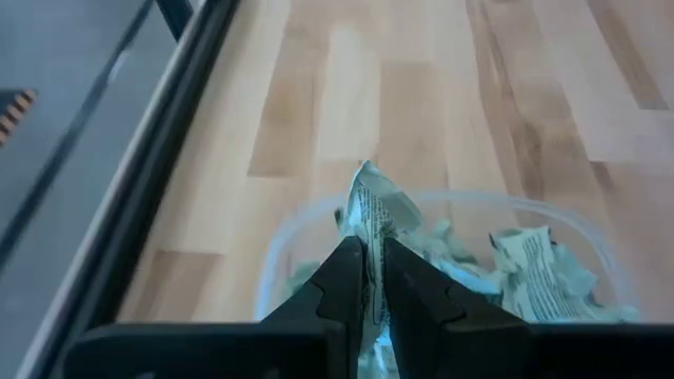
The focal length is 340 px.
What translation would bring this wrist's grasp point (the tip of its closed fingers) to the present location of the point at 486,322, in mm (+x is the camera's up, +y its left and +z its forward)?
(-3, -15, -52)

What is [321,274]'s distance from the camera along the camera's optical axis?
7.8 cm

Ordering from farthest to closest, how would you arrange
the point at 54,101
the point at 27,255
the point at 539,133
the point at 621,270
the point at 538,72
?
the point at 54,101 → the point at 27,255 → the point at 538,72 → the point at 539,133 → the point at 621,270

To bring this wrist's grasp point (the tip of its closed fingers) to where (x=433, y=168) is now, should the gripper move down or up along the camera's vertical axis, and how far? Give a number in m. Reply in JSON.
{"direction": "up", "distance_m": 0.034}

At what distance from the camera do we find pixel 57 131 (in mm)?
1509

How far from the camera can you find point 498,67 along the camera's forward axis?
10.20 inches

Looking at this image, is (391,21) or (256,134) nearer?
(256,134)

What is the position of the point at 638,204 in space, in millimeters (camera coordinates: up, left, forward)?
(-7, -173, 195)

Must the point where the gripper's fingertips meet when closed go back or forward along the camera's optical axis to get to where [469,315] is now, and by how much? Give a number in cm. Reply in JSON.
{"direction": "back", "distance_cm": 5.0}

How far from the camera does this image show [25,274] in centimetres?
115.5

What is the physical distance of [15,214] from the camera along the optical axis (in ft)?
4.27

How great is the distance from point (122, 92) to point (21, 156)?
1.606 feet

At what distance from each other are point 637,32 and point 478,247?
235 millimetres

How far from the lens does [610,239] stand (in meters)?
0.19

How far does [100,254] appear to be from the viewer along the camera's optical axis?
0.19 m

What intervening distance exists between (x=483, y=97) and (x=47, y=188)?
66.43 inches

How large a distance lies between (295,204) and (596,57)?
25.3cm

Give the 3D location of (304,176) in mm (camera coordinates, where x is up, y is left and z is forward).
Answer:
(11, 23, 223)

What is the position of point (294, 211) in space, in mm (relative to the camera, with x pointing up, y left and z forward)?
(-11, 28, 211)

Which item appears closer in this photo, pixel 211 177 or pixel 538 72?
pixel 211 177

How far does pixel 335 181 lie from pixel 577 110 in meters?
0.17

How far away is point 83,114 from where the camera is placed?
5.080 ft

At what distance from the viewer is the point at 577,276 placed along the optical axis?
13.4cm

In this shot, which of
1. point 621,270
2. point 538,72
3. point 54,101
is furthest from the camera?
point 54,101

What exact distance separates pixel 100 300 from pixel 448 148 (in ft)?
0.72

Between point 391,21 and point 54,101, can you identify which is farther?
point 54,101

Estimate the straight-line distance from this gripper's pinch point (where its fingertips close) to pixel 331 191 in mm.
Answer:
110
